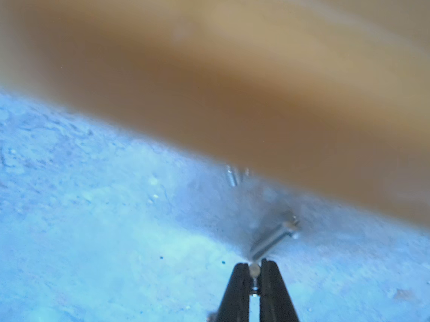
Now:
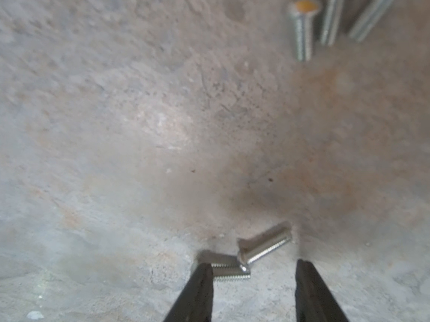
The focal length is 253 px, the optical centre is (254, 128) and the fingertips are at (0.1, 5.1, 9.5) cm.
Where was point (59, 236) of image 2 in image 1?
[50, 313]
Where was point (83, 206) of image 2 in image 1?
[71, 288]
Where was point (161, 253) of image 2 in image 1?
out of view
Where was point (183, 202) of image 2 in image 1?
[154, 282]
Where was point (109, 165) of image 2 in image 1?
[93, 255]
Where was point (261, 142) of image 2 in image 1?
[213, 235]
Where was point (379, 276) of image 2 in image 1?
out of view
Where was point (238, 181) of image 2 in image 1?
[198, 264]
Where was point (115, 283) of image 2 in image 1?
out of view
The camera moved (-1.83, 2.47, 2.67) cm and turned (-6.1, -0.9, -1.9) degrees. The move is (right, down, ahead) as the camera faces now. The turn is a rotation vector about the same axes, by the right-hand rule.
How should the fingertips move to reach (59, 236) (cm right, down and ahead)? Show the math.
Same point in image 1: (50, 313)
Lens distortion: small, but non-square pixels can throw off triangulation
Estimated depth: about 10.2 cm
Right of the camera: about -7.9 cm
Down from the camera: about 4.1 cm
From the fingertips = (right, down, depth) - fingertips = (-7.9, 4.1, 10.2) - (0.1, 5.1, 9.5) = (-8.0, -1.0, 0.7) cm
Between the fingers? no
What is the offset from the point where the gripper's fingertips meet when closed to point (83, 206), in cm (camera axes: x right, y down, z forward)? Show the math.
Same point in image 1: (71, 288)
Lens distortion: small, but non-square pixels can throw off triangulation
Estimated depth: about 9.5 cm
Right of the camera: about -6.4 cm
Down from the camera: about 2.7 cm
From the fingertips = (right, down, depth) - fingertips = (-6.4, 2.7, 9.5) - (0.1, 5.1, 9.5) = (-6.5, -2.4, 0.0) cm
Between the fingers? no
